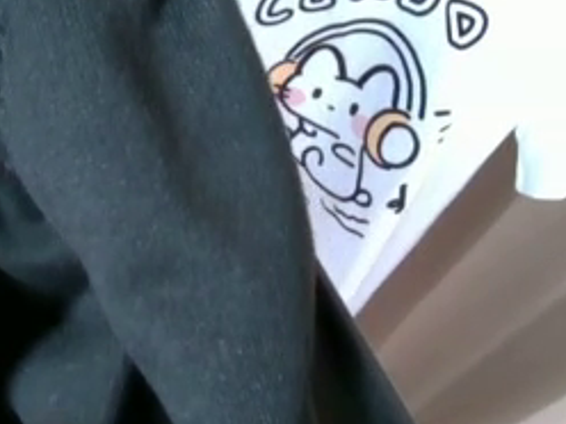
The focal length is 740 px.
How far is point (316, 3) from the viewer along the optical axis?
575 millimetres

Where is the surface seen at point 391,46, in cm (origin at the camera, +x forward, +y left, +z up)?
(59.6, -8.0, 12.6)

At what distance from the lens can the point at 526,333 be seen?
90.3 centimetres

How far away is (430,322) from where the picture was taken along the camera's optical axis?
94.2cm

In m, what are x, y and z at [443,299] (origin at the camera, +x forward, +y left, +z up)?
(0.892, -0.184, -0.104)

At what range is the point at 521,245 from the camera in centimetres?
79.7

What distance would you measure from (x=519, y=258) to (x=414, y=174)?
0.24 m

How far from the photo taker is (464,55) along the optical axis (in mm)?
560

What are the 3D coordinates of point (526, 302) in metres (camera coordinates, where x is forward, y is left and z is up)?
(0.887, -0.275, -0.106)

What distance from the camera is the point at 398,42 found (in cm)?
59.1

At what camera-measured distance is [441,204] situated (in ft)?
2.39

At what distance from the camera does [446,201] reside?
726 millimetres

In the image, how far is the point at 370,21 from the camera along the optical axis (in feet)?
1.94
